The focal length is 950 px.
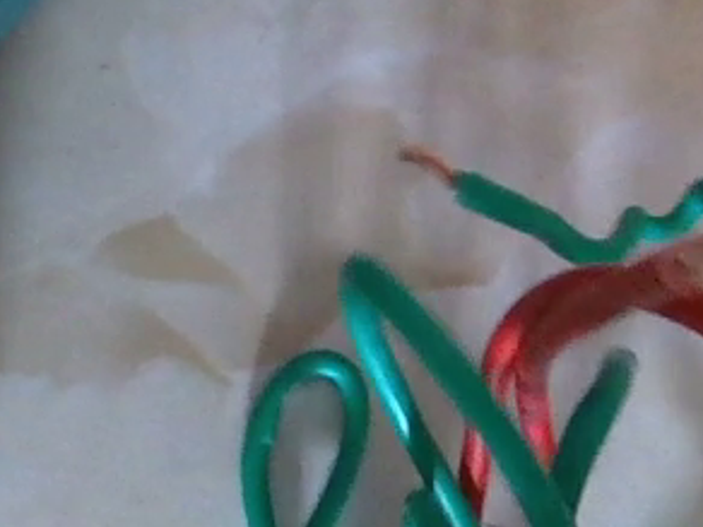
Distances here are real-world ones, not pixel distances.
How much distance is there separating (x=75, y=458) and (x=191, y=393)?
0.01m

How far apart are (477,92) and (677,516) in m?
0.06

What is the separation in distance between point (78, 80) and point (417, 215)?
4.3 cm

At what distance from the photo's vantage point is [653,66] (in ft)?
0.42

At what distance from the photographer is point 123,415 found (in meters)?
0.10

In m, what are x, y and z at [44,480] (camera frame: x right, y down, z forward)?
(-0.033, 0.023, 0.098)

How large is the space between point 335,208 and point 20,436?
44mm

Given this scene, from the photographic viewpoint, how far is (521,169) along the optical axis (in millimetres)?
121

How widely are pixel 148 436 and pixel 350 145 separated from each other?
42mm

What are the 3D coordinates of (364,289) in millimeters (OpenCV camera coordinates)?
(1, 3, 111)

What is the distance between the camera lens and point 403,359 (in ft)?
0.37

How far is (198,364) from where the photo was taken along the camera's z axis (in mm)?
105

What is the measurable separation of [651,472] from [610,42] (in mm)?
56

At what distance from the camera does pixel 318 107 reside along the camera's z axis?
0.377 ft

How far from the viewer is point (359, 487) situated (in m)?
0.11

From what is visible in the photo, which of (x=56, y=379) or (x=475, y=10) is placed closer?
(x=56, y=379)

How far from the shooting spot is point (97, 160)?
10.6 centimetres

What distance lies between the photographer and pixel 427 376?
0.11 metres

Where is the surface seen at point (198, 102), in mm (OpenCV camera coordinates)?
(-18, -19, 111)

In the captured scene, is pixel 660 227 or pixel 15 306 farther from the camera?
pixel 660 227
